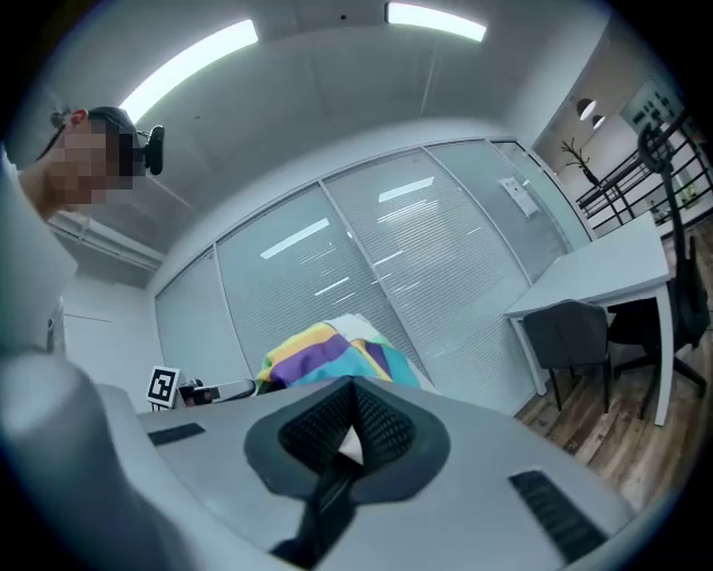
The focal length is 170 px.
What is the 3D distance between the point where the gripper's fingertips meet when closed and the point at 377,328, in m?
0.918

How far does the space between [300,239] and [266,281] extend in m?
0.385

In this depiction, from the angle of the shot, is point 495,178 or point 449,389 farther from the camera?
point 495,178

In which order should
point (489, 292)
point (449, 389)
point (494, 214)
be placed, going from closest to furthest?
point (449, 389) → point (489, 292) → point (494, 214)

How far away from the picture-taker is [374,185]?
1.232m

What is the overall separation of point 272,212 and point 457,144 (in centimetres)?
203.3

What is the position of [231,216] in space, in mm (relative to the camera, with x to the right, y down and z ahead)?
(-1128, -660, 1256)

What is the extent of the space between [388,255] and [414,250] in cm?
19.0

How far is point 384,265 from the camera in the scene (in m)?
1.076

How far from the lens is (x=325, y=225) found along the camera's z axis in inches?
46.00

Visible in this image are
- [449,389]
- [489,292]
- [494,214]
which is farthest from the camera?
[494,214]

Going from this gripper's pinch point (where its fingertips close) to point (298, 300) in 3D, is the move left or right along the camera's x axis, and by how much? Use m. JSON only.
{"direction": "left", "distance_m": 0.369}

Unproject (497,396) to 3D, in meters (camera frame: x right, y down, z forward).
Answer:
(0.965, 0.727, 0.828)

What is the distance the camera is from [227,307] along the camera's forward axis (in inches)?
42.75

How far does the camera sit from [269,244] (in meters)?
1.170

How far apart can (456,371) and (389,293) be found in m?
0.654

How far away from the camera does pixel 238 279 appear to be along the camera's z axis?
1.128m

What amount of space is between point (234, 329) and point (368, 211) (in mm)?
1305

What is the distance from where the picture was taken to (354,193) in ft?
4.012

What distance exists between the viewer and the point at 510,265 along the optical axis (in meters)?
1.018

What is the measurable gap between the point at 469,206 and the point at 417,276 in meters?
0.801

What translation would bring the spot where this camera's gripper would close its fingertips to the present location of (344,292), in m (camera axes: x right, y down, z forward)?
(-0.062, -0.033, 0.950)

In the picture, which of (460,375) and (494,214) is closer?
(460,375)

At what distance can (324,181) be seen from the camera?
4.151 ft

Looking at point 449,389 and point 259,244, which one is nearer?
point 449,389

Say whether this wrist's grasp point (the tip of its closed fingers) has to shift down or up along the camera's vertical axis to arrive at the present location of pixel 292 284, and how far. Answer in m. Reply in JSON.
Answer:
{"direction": "up", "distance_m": 0.084}

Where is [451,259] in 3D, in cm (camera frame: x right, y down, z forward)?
(66.0, -20.9, 105.9)
